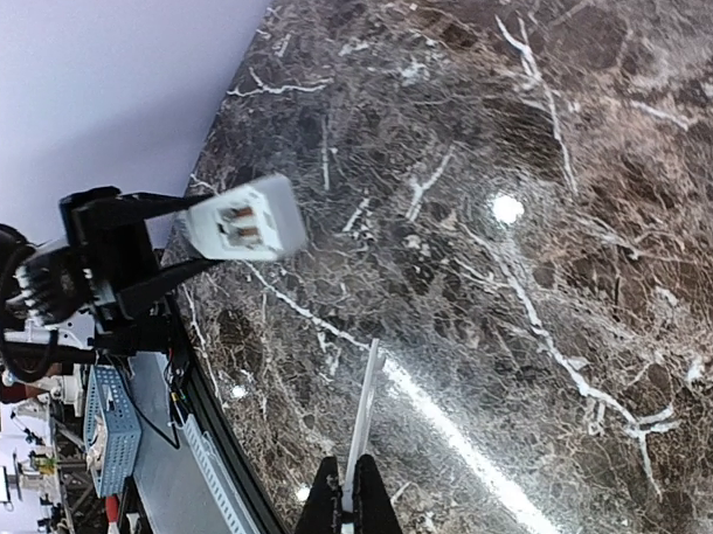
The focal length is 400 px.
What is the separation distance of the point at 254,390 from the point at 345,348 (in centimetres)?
15.9

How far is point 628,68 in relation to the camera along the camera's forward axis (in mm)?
204

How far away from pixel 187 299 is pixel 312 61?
40.5 cm

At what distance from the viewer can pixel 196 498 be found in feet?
1.712

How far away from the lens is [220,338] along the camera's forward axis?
0.511 metres

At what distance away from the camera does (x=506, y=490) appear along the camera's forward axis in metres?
0.230

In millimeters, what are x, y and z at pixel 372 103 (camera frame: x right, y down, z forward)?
(16, -159, 368)

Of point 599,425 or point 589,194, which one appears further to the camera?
point 589,194

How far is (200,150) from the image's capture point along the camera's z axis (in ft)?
2.265

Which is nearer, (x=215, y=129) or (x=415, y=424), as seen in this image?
(x=415, y=424)

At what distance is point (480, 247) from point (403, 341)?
95 mm

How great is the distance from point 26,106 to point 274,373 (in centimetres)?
58.0

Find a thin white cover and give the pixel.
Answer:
[364,414]

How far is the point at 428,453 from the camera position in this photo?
0.277 metres

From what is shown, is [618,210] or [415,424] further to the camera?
[415,424]

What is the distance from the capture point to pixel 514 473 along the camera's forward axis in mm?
229

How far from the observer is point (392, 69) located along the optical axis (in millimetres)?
355

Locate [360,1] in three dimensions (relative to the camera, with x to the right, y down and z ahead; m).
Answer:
(0.007, -0.313, 0.403)
